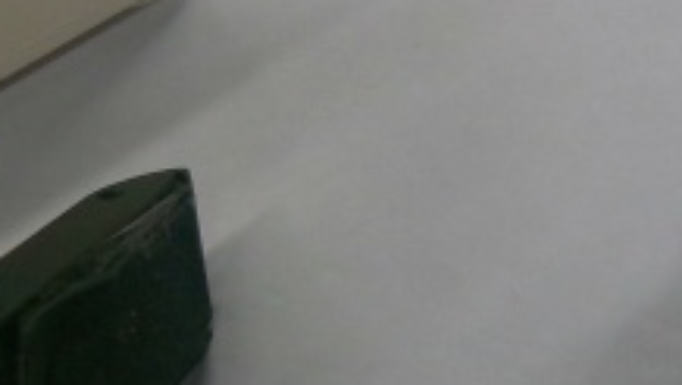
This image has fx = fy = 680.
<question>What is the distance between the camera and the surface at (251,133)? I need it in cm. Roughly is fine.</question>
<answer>Somewhere near 11 cm.</answer>
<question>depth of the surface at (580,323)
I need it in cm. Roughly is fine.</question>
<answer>Roughly 9 cm from the viewpoint.</answer>
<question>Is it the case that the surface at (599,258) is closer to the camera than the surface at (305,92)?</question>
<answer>Yep.</answer>
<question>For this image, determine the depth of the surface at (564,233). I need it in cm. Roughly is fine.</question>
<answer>Its depth is about 10 cm.</answer>
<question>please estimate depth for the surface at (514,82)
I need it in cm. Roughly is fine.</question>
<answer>It's about 11 cm away.</answer>
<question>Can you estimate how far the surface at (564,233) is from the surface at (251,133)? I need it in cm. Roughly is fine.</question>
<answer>I'd say 5 cm.</answer>
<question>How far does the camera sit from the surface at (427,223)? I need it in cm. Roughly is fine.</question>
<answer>Roughly 10 cm from the viewpoint.</answer>
